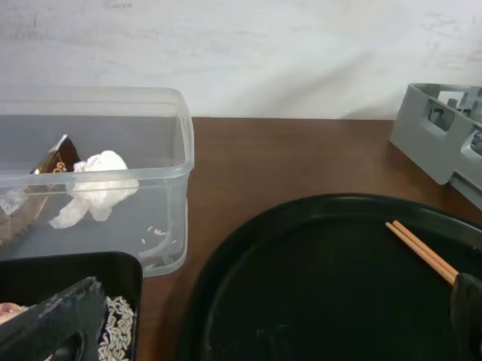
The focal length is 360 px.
Input: What left-right shift would put the TCP in line with the round black tray seen at (317,293), in inches? Return JSON. Positive means right.
Output: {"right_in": 1.3}
Input: Distance from the jaw tips to the round black tray seen at (317,293) along the approach axis, in inches? Return JSON.
Output: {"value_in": 6.5}
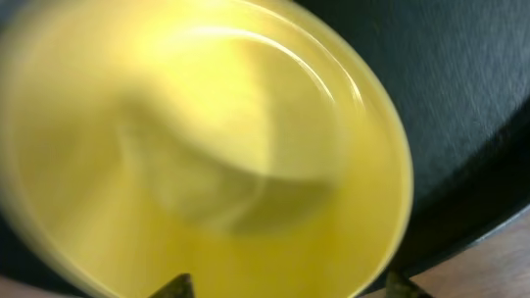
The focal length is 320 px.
Input: What left-right shift would put the TCP in line with the yellow bowl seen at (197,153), in inches? Return JSON. Positive means right.
Output: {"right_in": -1.5}
Input: Distance from the jaw tips to the yellow bowl along the approach axis, in inches? Return JSON.
Output: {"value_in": 2.1}
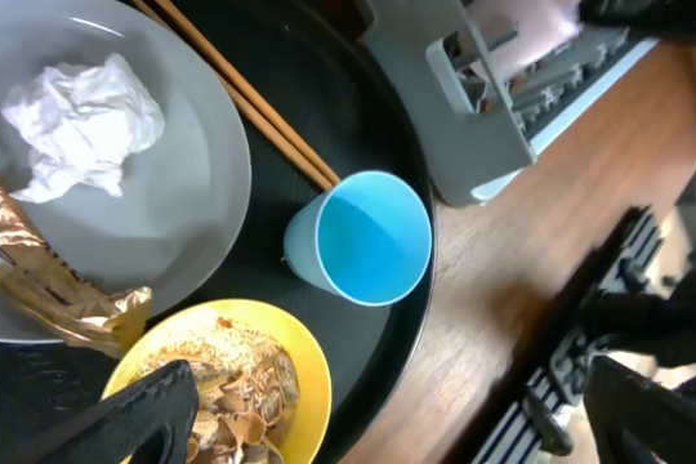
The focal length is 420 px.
Input: What left-right shift would put the TCP in line with the wrapper, in inches? Return JSON. Positive means right.
Output: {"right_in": -5.8}
Input: Distance from the jaw tips to the wrapper along the approach axis, in inches? Return JSON.
Output: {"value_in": 3.7}
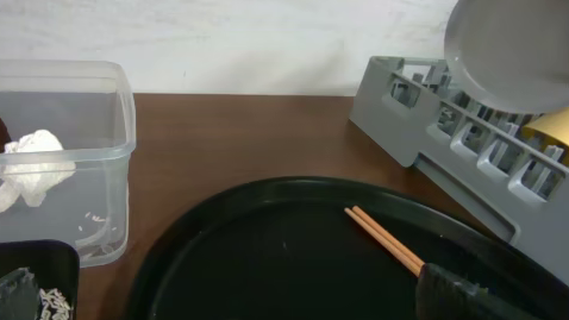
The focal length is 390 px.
Input: What left-right shift would put the TCP in line with the round black tray seen at (270,286), in inches? Return JSON. Use signs: + is right.
Output: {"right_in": 1.3}
Input: Distance from the jaw tips to the round black tray seen at (270,286) along the approach axis, in inches? Return JSON.
Output: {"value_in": 6.5}
